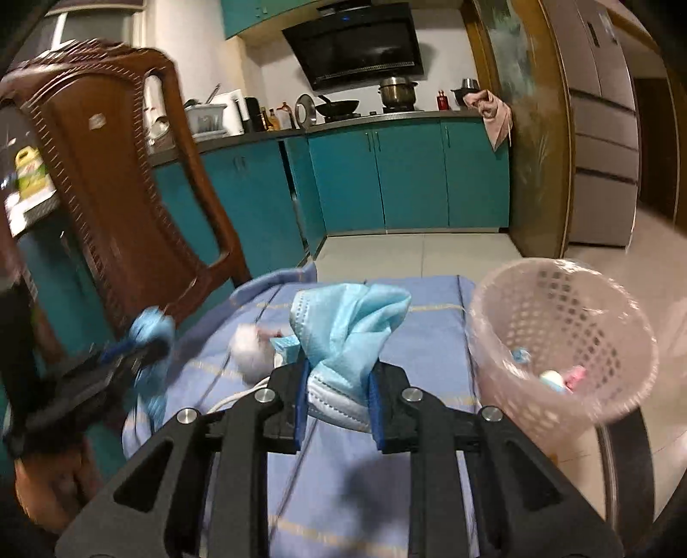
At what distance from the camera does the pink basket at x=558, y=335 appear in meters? 0.335 m
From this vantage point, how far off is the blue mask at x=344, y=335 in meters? 0.105 m
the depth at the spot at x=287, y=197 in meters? 1.369 m
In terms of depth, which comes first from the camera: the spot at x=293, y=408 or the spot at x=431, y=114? the spot at x=293, y=408
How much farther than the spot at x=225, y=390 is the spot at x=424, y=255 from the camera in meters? 1.134 m
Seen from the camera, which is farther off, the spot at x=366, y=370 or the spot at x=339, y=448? the spot at x=339, y=448
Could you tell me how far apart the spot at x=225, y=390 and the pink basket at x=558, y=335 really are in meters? 0.537 m
